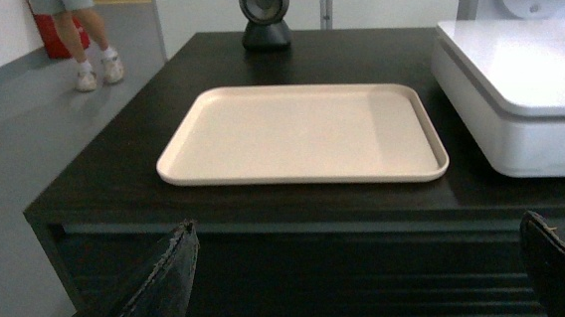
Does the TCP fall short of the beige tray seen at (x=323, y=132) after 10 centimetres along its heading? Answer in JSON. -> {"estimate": true}
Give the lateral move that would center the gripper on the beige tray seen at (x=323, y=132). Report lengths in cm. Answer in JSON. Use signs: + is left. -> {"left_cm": 0.4}
